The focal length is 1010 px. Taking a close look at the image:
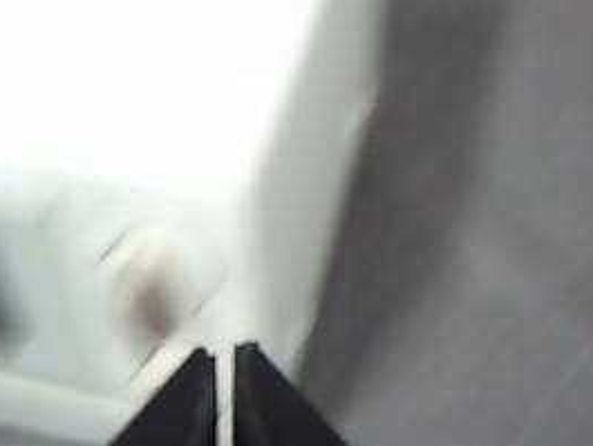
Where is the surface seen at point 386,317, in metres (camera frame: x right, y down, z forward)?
(0.042, 0.044, 0.490)

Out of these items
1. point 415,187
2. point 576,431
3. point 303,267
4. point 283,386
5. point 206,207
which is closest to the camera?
point 283,386

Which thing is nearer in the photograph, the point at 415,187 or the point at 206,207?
the point at 206,207

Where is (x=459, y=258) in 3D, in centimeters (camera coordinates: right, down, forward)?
(8.0, 1.7, 50.8)

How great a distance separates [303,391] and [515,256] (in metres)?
0.127

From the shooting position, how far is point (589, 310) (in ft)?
1.609

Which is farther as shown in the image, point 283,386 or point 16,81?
point 16,81

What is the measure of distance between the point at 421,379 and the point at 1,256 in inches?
8.29

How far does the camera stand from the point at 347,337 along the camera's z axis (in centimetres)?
48.4

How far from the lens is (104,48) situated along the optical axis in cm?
30.9

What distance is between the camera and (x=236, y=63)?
30.4 centimetres

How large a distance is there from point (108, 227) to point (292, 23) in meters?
0.086

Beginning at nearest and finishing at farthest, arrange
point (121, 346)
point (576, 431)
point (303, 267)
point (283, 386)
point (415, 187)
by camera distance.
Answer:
point (283, 386) → point (121, 346) → point (303, 267) → point (576, 431) → point (415, 187)

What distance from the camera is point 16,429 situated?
1.512 ft

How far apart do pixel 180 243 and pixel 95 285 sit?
50 millimetres

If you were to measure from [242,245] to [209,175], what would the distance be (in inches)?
1.08

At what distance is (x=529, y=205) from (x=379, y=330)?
0.354 ft

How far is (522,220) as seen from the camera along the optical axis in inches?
20.53

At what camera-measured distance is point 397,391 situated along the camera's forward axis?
0.468 m

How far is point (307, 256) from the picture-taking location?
41.2 cm

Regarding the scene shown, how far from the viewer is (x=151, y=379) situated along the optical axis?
15.07 inches

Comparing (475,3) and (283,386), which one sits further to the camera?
(475,3)

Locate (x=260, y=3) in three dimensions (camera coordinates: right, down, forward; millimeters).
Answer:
(-11, -71, 320)
